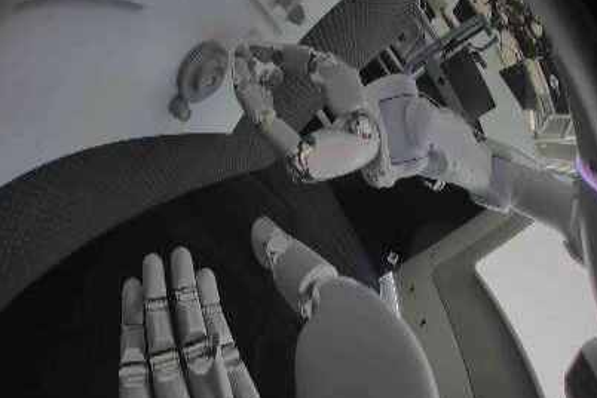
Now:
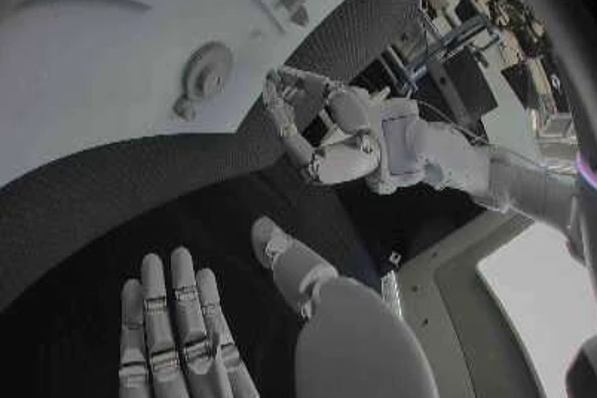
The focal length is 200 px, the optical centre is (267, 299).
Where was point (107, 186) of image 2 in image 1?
[106, 186]
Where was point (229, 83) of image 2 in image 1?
[226, 84]
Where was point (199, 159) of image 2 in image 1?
[197, 159]
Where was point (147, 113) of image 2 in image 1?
[145, 114]
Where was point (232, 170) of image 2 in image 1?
[230, 170]
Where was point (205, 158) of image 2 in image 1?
[203, 158]
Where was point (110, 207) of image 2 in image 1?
[109, 207]
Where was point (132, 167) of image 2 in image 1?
[131, 167]
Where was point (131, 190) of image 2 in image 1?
[129, 190]
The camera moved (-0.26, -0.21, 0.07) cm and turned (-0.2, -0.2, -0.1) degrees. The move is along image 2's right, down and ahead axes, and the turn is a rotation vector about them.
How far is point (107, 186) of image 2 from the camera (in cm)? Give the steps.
Match in image 1: (106, 186)
Lens distortion: too large to triangulate
Depth: about 17.3 cm
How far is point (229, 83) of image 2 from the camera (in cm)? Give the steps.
Match in image 1: (226, 84)
Lens distortion: too large to triangulate
Depth: about 19.9 cm
